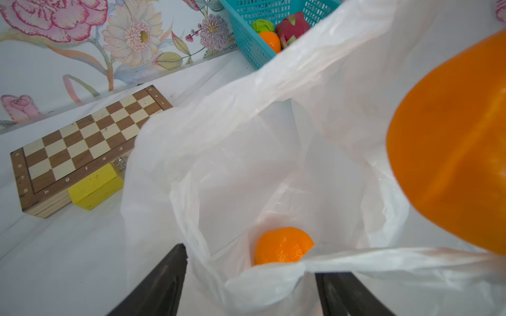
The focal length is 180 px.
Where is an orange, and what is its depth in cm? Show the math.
Location: (283, 245)
Opposite edges: (255, 247), (313, 242)
Span in pixels = √((313 - 255)² + (247 - 242)²) = 58 px
Real span ≈ 7.1 cm
Depth = focal length × real span / span in pixels = 180 × 7.1 / 58 = 22.0 cm
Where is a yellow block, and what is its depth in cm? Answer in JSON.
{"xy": [102, 183], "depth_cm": 25.7}
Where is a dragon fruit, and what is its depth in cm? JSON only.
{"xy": [290, 29], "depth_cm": 41.8}
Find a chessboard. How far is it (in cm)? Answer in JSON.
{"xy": [71, 153], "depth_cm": 28.2}
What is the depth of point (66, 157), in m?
0.277
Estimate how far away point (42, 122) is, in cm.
35.6
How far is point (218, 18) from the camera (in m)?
0.479
